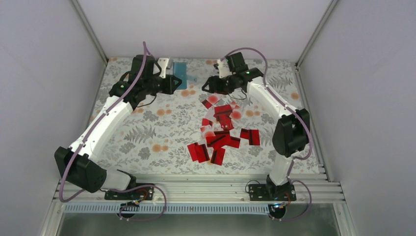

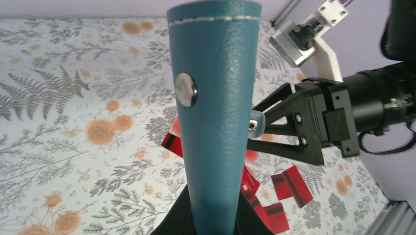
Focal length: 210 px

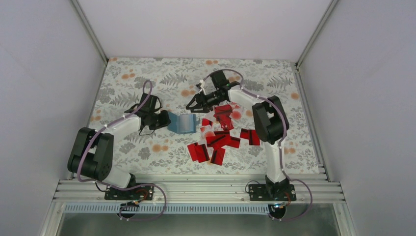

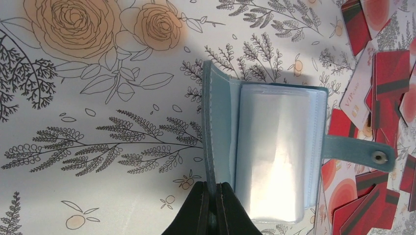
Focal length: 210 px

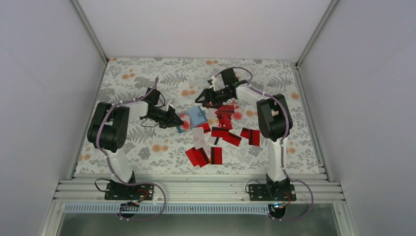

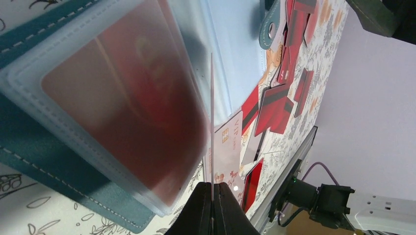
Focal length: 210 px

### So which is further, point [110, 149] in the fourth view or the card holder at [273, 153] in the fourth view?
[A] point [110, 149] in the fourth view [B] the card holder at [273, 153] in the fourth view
[B]

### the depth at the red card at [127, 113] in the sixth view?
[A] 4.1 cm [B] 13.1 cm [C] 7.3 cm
[C]

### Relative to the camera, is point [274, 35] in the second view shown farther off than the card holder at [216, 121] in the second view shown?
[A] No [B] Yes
[B]

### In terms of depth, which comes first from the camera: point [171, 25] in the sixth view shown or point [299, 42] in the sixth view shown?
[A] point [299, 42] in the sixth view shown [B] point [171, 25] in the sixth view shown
[B]

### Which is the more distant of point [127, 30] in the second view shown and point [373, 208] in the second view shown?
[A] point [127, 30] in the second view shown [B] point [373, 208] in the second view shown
[B]

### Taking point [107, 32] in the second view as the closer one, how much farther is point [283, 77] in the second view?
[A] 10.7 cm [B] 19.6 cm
[B]

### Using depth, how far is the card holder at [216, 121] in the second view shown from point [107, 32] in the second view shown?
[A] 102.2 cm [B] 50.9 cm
[B]

